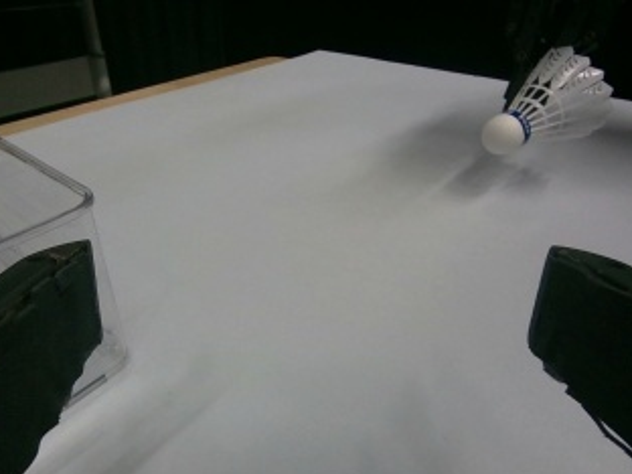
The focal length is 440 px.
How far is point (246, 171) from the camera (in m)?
0.337
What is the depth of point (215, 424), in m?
0.162
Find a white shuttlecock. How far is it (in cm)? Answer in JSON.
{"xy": [558, 110], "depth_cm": 28.4}
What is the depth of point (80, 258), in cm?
8.4
